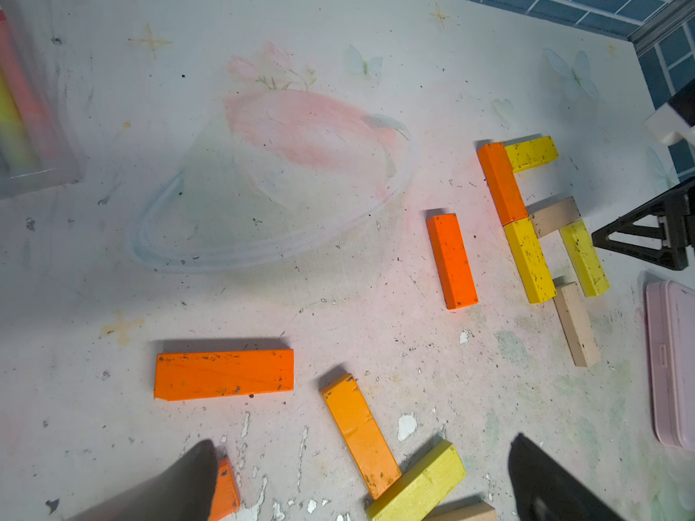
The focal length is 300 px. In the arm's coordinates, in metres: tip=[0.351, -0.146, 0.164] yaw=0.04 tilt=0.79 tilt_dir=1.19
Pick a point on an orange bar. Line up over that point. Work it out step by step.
Orange bar: pixel (343, 396)
Going straight down, the gripper lands at: (293, 389)
Offset right in the picture ~ 0.040 m
Offset up in the picture ~ -0.007 m
Picture right, in the arm's axes = (cos(yaw), sin(yaw)) = (cos(0.04), sin(0.04)) = (0.999, 0.040)
Picture up, in the arm's axes = (-sin(yaw), cos(yaw)) = (-0.040, 0.999)
Move = offset right * picture right + offset up * picture up = 0.040 * (0.999, 0.040) + (-0.007) * (-0.040, 0.999) = (0.040, -0.005) m
Goal = tip + move = (0.351, -0.146) + (0.040, -0.005) = (0.391, -0.151) m
Length of the move = sqrt(0.040**2 + (-0.005)**2) = 0.040 m
Lined up before the move (within 0.02 m)? 0.040 >= 0.02, so no
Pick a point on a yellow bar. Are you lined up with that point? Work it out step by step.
Yellow bar: pixel (573, 232)
Going straight down, the gripper lands at: (293, 389)
Offset right in the picture ~ 0.333 m
Offset up in the picture ~ 0.155 m
Picture right, in the arm's axes = (cos(yaw), sin(yaw)) = (cos(0.04), sin(0.04)) = (0.999, 0.040)
Picture up, in the arm's axes = (-sin(yaw), cos(yaw)) = (-0.040, 0.999)
Move = offset right * picture right + offset up * picture up = 0.333 * (0.999, 0.040) + 0.155 * (-0.040, 0.999) = (0.326, 0.168) m
Goal = tip + move = (0.351, -0.146) + (0.326, 0.168) = (0.677, 0.022) m
Length of the move = sqrt(0.326**2 + 0.168**2) = 0.367 m
Lined up (within 0.02 m)? 0.367 >= 0.02, so no
